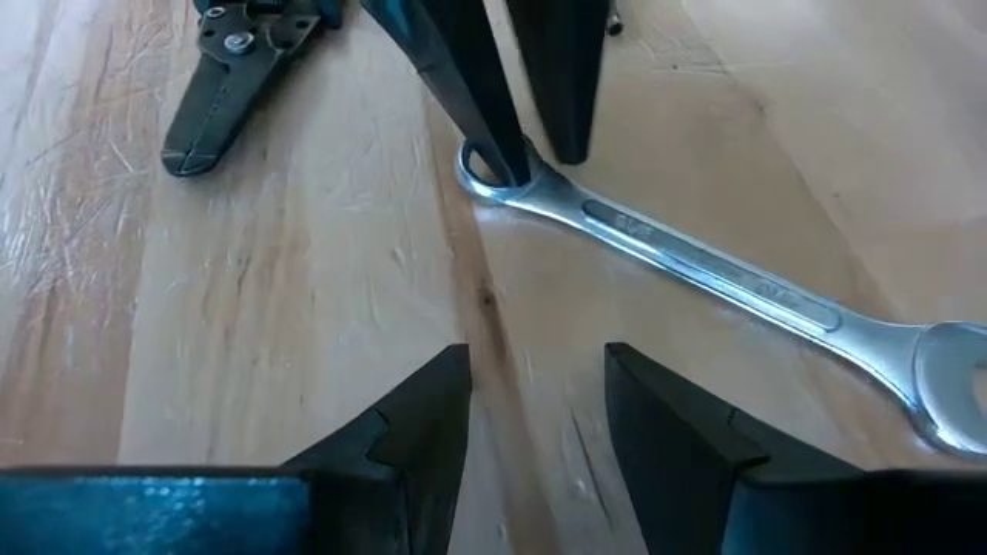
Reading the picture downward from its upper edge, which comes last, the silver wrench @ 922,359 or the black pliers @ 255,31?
the silver wrench
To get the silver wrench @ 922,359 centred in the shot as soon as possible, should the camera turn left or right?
right
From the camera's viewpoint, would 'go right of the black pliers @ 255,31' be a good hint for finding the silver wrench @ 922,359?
yes
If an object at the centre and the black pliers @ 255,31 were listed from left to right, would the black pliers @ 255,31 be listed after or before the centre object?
before
